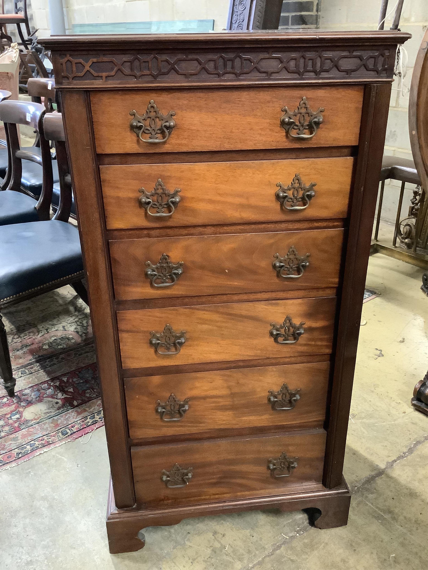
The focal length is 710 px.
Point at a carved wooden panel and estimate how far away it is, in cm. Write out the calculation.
Location: (226, 65)
Edges: (60, 69), (393, 62)
Apparent size = √((393 − 60)² + (69 − 62)²) = 333 px
Actual size ≈ 57.6 cm
Depth = focal length × actual size ÷ apparent size = 710 × 57.6 ÷ 333 = 122.8 cm
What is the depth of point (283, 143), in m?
1.288
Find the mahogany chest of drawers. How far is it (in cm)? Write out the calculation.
Location: (225, 259)
Edges: (221, 510), (229, 35)
Apparent size = √((229 − 221)² + (510 − 35)²) = 475 px
Actual size ≈ 91.8 cm
Depth = focal length × actual size ÷ apparent size = 710 × 91.8 ÷ 475 = 137.2 cm
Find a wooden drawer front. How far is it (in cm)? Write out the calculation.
Location: (225, 118)
Edges: (93, 120), (360, 115)
Apparent size = √((360 − 93)² + (120 − 115)²) = 267 px
Actual size ≈ 47.5 cm
Depth = focal length × actual size ÷ apparent size = 710 × 47.5 ÷ 267 = 126.3 cm
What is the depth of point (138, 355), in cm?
144.0
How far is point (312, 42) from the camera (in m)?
1.214
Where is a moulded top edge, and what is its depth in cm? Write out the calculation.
Location: (220, 38)
Edges: (37, 41), (408, 35)
Apparent size = √((408 − 37)² + (41 − 35)²) = 371 px
Actual size ≈ 62.8 cm
Depth = focal length × actual size ÷ apparent size = 710 × 62.8 ÷ 371 = 120.2 cm
